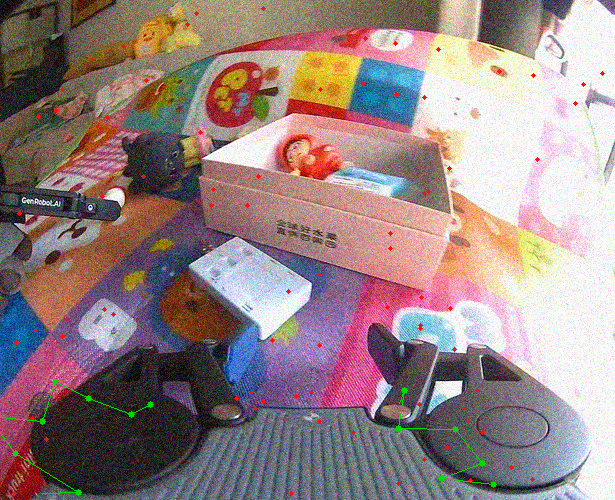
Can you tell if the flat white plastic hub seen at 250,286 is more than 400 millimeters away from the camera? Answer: No
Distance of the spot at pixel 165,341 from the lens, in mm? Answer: Close to 163 millimeters.
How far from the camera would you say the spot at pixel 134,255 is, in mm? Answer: Looks like 221 millimeters.
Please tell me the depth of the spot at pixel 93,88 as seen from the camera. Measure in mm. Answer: Somewhere near 1173 millimeters.
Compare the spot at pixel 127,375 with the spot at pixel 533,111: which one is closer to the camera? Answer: Pretty sure it's the spot at pixel 127,375.
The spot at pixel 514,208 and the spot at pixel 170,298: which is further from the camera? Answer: My answer is the spot at pixel 514,208.
